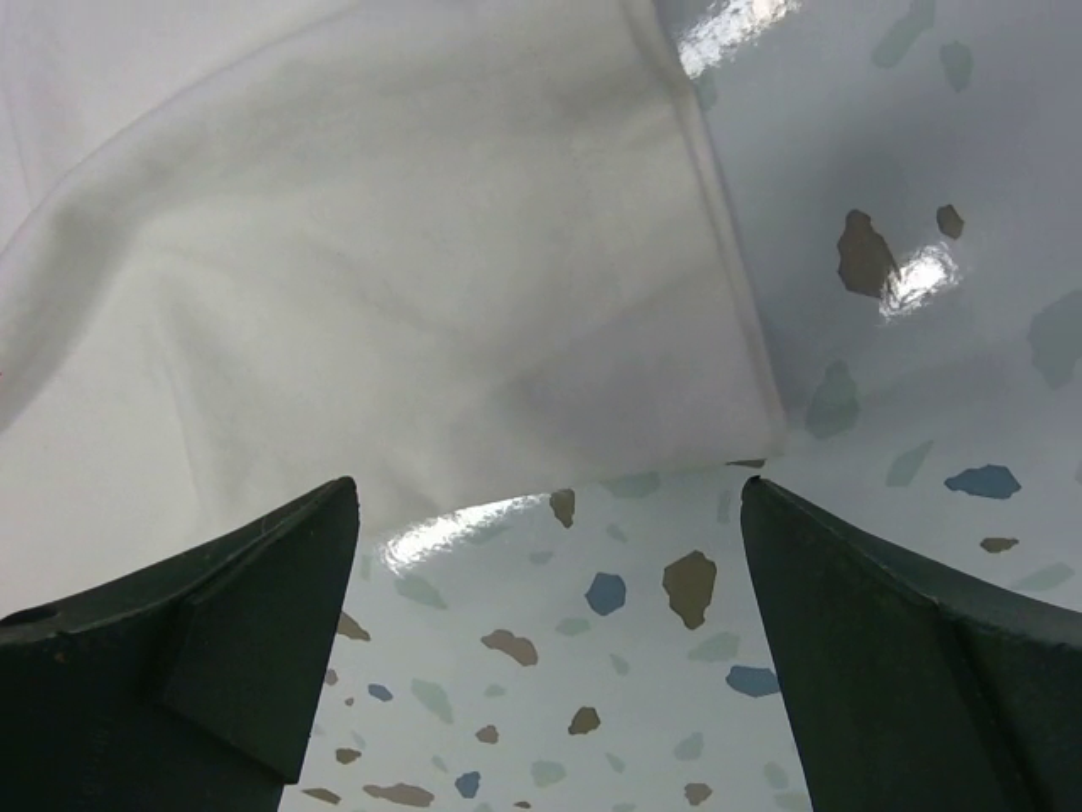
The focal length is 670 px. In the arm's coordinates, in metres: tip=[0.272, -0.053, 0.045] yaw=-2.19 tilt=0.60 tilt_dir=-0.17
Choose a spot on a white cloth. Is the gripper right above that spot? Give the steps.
White cloth: at (415, 254)
Going straight down, the gripper lands at: (588, 437)
Error right in the picture ≈ -0.047 m
Error up in the picture ≈ 0.047 m
Picture right, in the arm's axes = (cos(yaw), sin(yaw)) = (cos(-2.19), sin(-2.19)) = (-0.580, -0.814)
Picture up, in the arm's axes = (-sin(yaw), cos(yaw)) = (0.814, -0.580)
Move = error right × picture right + error up × picture up = -0.047 × (-0.580, -0.814) + 0.047 × (0.814, -0.580) = (0.066, 0.011) m
Target = tip + move = (0.272, -0.053) + (0.066, 0.011) = (0.338, -0.042) m
Length of the move = √(0.066² + 0.011²) = 0.067 m
Lined up (within 0.02 m)? 0.067 ≥ 0.02, so no
